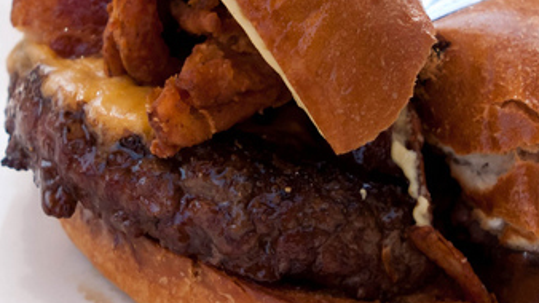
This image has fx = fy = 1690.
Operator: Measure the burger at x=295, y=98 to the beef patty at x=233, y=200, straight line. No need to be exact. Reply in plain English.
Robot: Close to 27 millimetres.
